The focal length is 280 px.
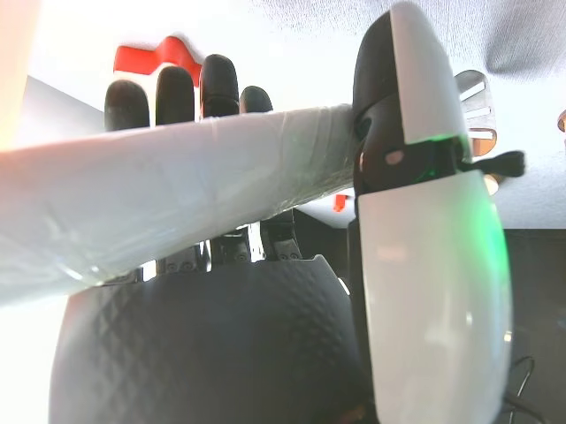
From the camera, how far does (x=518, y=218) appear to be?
0.489 meters

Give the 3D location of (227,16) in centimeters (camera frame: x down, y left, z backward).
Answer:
(-10.5, 2.8, -13.6)

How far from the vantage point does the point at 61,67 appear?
0.601ft

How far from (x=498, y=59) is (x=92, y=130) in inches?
12.05

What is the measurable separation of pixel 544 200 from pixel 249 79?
0.430 meters

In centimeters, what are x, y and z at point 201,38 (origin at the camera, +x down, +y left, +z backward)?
(-10.5, 4.6, -15.1)

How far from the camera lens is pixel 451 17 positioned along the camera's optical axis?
0.406ft

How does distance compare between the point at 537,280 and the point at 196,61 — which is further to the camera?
the point at 537,280

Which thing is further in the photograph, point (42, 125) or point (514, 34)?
point (42, 125)

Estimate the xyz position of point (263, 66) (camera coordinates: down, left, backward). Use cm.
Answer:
(-9.9, 1.3, -17.1)

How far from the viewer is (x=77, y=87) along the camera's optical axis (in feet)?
0.673

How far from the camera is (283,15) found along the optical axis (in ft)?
0.437

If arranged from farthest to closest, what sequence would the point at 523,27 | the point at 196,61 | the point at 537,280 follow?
the point at 537,280
the point at 196,61
the point at 523,27

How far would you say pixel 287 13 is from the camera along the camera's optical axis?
13.2cm

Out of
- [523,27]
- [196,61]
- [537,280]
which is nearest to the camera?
[523,27]

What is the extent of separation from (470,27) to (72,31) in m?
0.212

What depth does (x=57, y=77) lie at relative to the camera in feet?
0.635

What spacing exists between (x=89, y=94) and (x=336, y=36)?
0.640 ft

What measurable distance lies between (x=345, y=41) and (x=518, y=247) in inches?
25.32

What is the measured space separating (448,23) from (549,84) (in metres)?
0.086

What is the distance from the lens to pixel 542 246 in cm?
55.1

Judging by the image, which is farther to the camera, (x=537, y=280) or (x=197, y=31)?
(x=537, y=280)

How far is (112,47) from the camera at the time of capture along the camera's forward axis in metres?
0.162
